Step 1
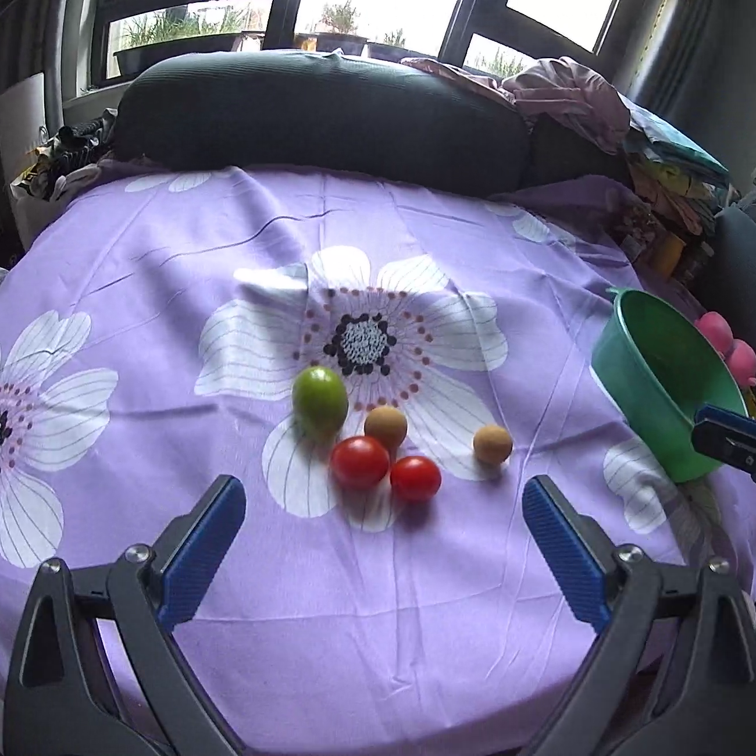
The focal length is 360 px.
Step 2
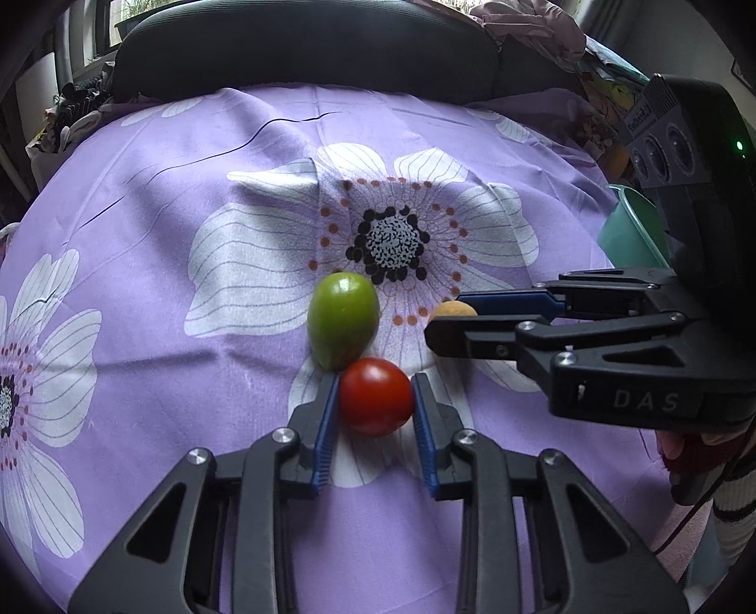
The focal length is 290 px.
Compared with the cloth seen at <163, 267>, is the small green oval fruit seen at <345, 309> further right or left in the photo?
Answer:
right
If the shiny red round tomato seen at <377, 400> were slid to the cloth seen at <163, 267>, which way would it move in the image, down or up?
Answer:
up
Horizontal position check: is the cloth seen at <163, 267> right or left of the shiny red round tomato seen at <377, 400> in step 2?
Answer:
left
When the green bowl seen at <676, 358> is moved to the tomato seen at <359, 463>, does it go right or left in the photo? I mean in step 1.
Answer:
left
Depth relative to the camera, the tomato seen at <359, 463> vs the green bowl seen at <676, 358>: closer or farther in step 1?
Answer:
closer
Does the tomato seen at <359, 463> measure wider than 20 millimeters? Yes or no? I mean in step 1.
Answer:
yes
